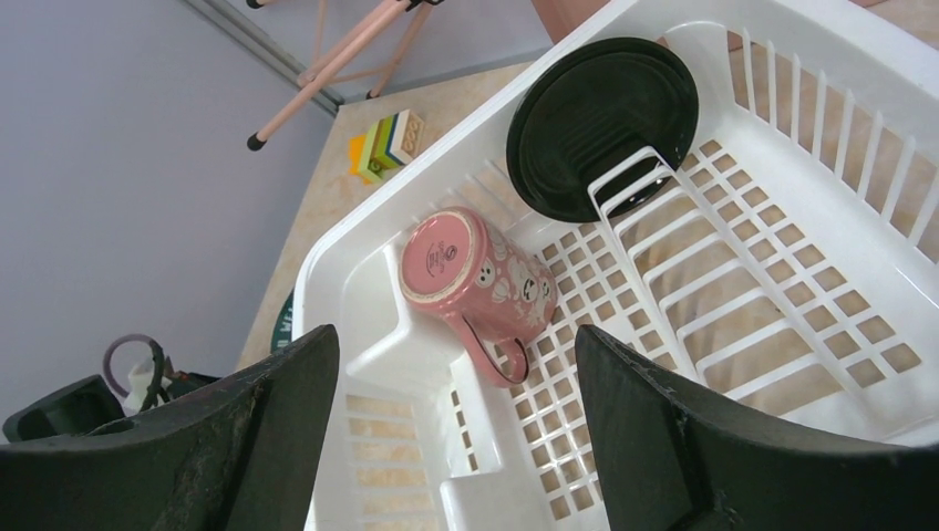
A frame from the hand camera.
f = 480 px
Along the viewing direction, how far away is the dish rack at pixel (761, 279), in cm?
The depth is 33.3 cm.
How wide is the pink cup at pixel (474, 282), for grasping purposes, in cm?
Best guess: 8.2 cm.
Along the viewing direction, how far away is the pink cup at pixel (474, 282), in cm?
Roughly 34.0 cm.
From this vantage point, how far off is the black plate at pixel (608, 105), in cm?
I'd say 35.4 cm.
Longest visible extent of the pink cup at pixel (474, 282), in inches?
About 5.4 in, I think.
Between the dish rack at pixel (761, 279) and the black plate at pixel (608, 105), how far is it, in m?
0.165 m
